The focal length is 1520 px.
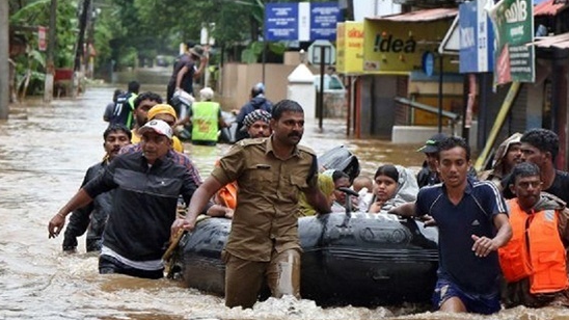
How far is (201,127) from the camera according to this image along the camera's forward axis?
28907mm

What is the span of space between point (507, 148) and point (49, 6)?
53.7 metres

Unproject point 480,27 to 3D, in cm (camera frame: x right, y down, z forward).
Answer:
(324, -219, 2515)

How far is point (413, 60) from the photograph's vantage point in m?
32.4

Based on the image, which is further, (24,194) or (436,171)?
(24,194)

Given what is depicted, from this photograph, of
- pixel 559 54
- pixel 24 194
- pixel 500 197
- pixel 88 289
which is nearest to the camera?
pixel 500 197

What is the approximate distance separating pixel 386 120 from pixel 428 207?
29320 millimetres

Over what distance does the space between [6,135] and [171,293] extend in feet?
70.3

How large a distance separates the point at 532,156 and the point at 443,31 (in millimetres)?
22469

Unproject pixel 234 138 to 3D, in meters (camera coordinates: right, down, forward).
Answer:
(-0.96, -0.41, 29.17)

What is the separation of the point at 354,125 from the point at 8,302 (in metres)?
27.8

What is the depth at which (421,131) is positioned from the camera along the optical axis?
33.9 m

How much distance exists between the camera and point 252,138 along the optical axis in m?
10.6

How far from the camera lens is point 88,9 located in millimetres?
71815

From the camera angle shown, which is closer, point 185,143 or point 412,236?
point 412,236

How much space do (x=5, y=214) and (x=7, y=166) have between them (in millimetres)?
6589

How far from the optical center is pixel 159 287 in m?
11.1

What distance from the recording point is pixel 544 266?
949cm

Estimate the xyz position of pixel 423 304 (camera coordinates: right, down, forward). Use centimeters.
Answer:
(95, 99, 1042)

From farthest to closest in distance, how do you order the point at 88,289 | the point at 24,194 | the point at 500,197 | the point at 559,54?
the point at 559,54
the point at 24,194
the point at 88,289
the point at 500,197

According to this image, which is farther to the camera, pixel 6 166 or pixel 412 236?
pixel 6 166

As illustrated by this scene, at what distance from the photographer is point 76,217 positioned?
44.0 feet

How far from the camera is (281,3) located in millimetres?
51959
